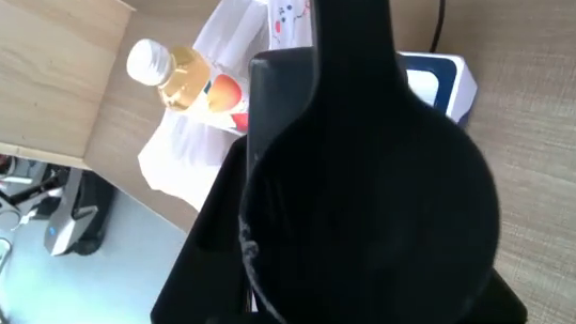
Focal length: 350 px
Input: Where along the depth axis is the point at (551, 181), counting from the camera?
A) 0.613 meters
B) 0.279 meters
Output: B) 0.279 meters
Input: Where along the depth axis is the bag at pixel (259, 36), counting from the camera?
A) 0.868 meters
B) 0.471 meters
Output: B) 0.471 meters
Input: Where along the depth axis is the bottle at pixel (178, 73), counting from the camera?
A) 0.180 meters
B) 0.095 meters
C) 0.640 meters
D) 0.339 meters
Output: D) 0.339 meters
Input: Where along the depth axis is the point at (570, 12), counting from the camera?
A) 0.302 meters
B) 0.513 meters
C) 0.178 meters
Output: A) 0.302 meters
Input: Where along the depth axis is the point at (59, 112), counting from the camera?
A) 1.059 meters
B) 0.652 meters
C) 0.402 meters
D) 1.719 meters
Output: B) 0.652 meters
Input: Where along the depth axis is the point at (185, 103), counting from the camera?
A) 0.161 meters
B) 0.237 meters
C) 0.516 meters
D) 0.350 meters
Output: D) 0.350 meters
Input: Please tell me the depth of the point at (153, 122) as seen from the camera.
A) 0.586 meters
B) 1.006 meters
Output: A) 0.586 meters
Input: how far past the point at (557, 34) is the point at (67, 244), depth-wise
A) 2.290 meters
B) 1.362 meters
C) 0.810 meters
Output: B) 1.362 meters
